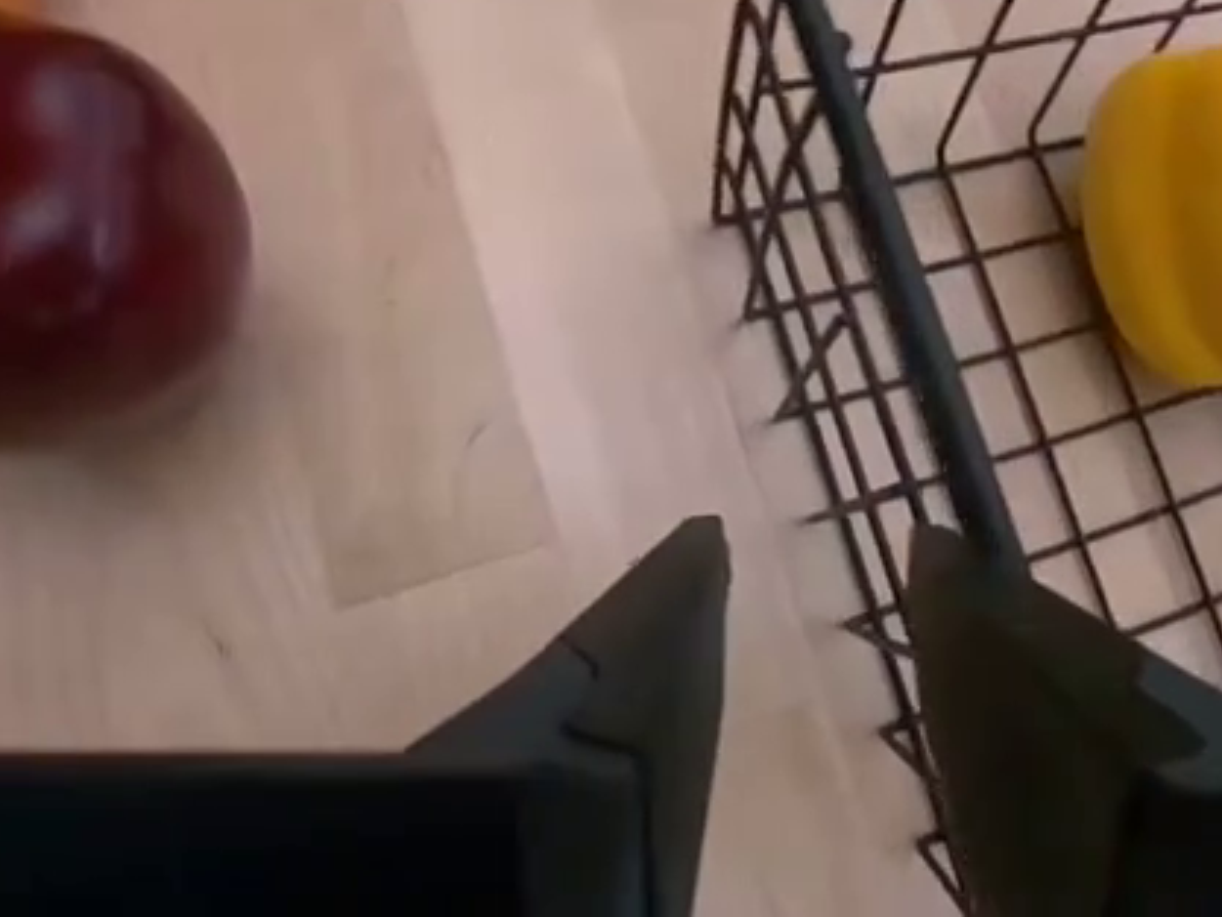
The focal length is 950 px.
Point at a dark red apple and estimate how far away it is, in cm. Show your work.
Pixel: (24, 224)
Edge pixels: (21, 21), (21, 440)
Size in pixels = 440 - 21 = 419 px
True size ~ 6.3 cm
Depth = focal length * true size / size in pixels = 950 * 6.3 / 419 = 14.3 cm
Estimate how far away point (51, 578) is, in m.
0.189
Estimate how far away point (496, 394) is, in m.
0.216
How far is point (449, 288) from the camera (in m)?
0.219
